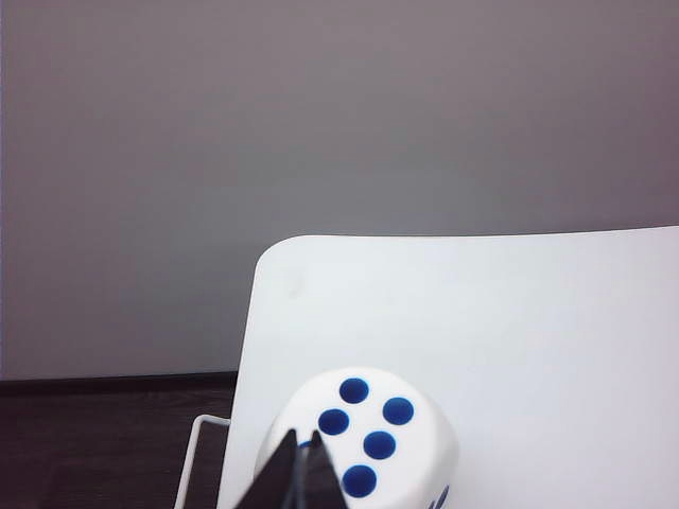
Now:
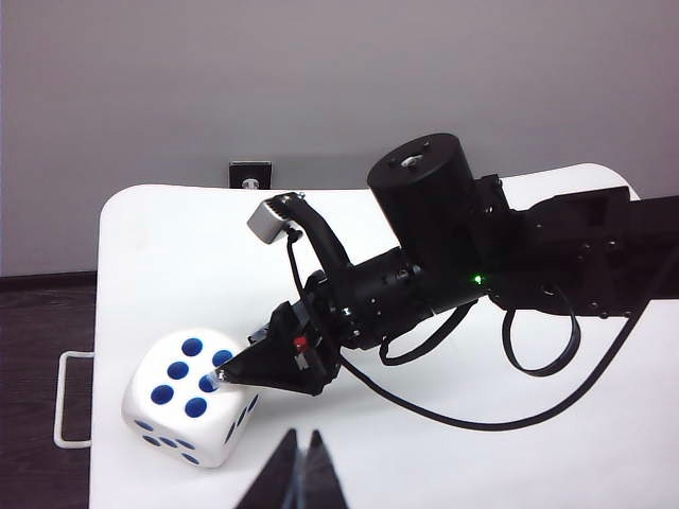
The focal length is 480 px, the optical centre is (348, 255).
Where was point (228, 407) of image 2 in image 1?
[412, 485]
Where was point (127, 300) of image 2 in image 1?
[277, 352]
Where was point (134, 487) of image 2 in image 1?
out of view
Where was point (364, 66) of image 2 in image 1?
[542, 129]
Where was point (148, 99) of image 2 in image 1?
[314, 184]
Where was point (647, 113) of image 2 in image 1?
out of view
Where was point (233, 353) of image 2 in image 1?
[415, 405]
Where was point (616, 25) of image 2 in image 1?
out of view
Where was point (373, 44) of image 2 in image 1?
[554, 103]
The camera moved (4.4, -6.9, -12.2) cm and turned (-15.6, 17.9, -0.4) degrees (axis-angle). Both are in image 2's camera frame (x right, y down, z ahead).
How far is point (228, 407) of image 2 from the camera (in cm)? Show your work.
In image 1: (412, 485)
Lens distortion: small
Corrected for the turn = (412, 485) rotated by (15.6, -17.9, 0.4) degrees = (260, 340)
Parallax in y = 340 - 407 = -67 px
Pixels from centre = 340 - 255 = 85 px
Depth = (focal length * move down - pixels from centre * move ahead) / parallax = (480 * (-6.9) - 85 * (-12.2)) / (-67) = (-3312 - (-1037)) / (-67) = -2275 / (-67) = 34.0 cm
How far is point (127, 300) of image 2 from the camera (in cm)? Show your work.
In image 1: (277, 352)
Lens distortion: small
Corrected for the turn = (277, 352) rotated by (15.6, -17.9, 0.4) degrees = (112, 221)
Parallax in y = 221 - 300 = -79 px
Pixels from centre = 221 - 255 = -34 px
Depth = (focal length * move down - pixels from centre * move ahead) / parallax = (480 * (-6.9) - (-34) * (-12.2)) / (-79) = (-3312 - 414.8) / (-79) = -3726.8 / (-79) = 47.2 cm
